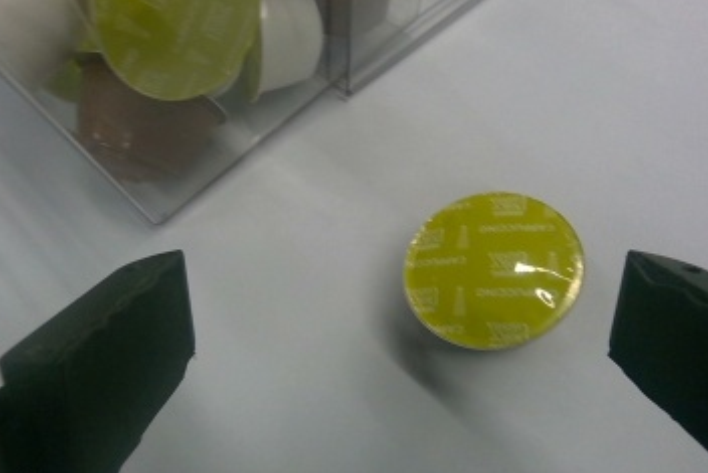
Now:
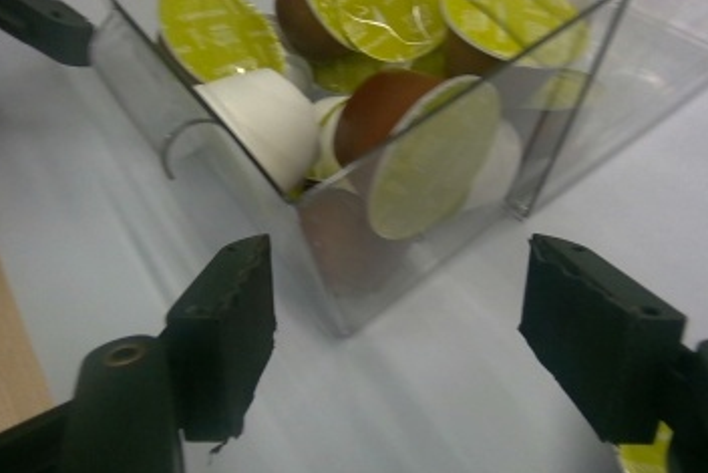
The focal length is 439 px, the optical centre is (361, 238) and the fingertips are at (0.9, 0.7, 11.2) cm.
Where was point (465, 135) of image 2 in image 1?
out of view
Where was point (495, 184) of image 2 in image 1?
[296, 56]
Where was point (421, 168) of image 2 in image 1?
[156, 4]
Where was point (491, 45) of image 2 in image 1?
out of view
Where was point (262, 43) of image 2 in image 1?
out of view
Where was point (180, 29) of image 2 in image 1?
out of view
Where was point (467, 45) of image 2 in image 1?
out of view
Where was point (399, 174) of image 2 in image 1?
[126, 8]
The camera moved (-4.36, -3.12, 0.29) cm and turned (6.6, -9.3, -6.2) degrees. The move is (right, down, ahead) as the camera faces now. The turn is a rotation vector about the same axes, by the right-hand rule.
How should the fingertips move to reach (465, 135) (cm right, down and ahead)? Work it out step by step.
Same point in image 1: out of view, so can't triangulate
Depth by eye ~ 12.4 cm
Right of the camera = (x - centre x) * depth / focal length = (465 - 361) * 12.4 / 439 = 2.9 cm
Down from the camera = (y - centre y) * depth / focal length = (135 - 238) * 12.4 / 439 = -2.9 cm
From the fingertips = (right, down, depth) - fingertips = (2.9, -2.9, 12.4) - (0.9, 0.7, 11.2) = (2.0, -3.6, 1.2) cm
Would closing now pinch that exact spot? no
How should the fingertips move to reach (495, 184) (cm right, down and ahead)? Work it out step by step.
Same point in image 1: (296, 56)
Lens distortion: small
Corrected for the turn = (296, 56) rotated by (-6.6, 9.3, 6.2) degrees = (385, 112)
Parallax in x = 385 - 495 = -110 px
Pixels from centre = 385 - 361 = 24 px
Depth = (focal length * move right - pixels from centre * move ahead) / parallax = (439 * (-4.36) - 24 * 0.29) / (-110) = (-1914.04 - 6.96) / (-110) = -1921 / (-110) = 17.5 cm
Right of the camera = (x - centre x) * depth / focal length = (495 - 361) * 17.5 / 439 = 5.3 cm
Down from the camera = (y - centre y) * depth / focal length = (184 - 238) * 17.5 / 439 = -2.2 cm
From the fingertips = (right, down, depth) - fingertips = (5.3, -2.2, 17.5) - (0.9, 0.7, 11.2) = (4.4, -2.9, 6.3) cm
Would closing now pinch that exact spot? no
